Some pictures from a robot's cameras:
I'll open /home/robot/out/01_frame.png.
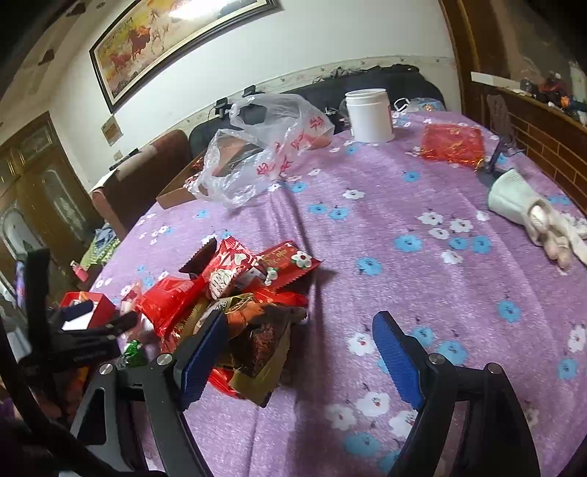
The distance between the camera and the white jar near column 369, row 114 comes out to 0.336 m.
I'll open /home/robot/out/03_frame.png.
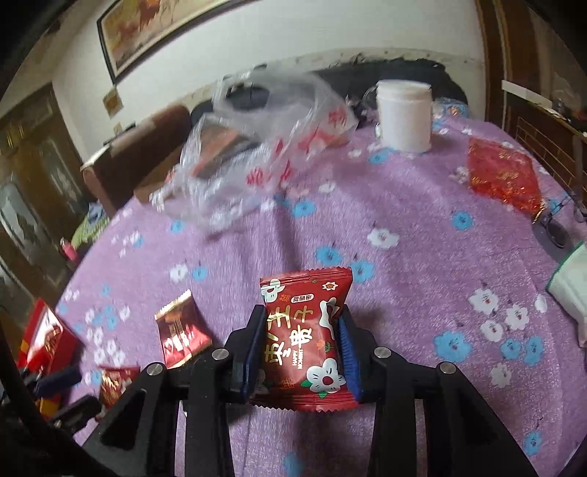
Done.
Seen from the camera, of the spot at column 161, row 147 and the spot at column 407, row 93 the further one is the spot at column 161, row 147.
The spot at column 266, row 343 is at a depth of 0.099 m.
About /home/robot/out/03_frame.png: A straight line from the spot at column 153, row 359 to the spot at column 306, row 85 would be 0.305 m long.
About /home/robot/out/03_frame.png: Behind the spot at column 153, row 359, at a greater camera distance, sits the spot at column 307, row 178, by 0.120 m.
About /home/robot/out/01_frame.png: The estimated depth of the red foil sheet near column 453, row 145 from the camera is 0.274 m.
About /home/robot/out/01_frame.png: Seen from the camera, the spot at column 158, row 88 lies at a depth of 1.281 m.
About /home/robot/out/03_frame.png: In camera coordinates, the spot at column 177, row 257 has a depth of 0.236 m.
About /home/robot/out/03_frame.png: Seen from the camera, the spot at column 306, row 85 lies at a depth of 0.191 m.
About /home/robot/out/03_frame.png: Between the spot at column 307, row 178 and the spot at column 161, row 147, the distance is 1.515 m.
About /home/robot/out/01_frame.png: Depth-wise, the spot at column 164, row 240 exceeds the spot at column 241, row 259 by 0.179 m.
